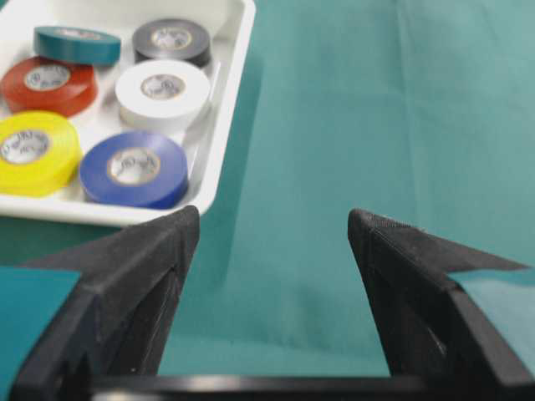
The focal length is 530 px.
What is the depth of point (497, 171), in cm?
42.2
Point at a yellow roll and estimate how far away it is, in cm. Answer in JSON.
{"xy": [39, 146], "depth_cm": 39.2}
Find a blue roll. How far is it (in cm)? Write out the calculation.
Position in the image: (136, 169)
Opposite edges: (79, 170), (186, 170)
Size in the image = 186 - 79 = 107 px
Physical size ≈ 7.4 cm
Distance from the camera = focal length × physical size / size in the image = 530 × 7.4 / 107 = 36.7 cm
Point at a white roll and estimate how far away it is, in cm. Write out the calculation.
Position in the image: (162, 93)
Opposite edges: (116, 96), (208, 96)
Size in the image = 208 - 116 = 92 px
Physical size ≈ 7.3 cm
Distance from the camera = focal length × physical size / size in the image = 530 × 7.3 / 92 = 42.1 cm
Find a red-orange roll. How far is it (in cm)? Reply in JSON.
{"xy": [39, 83], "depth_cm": 43.5}
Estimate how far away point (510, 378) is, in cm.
7.6
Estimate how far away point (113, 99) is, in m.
0.452
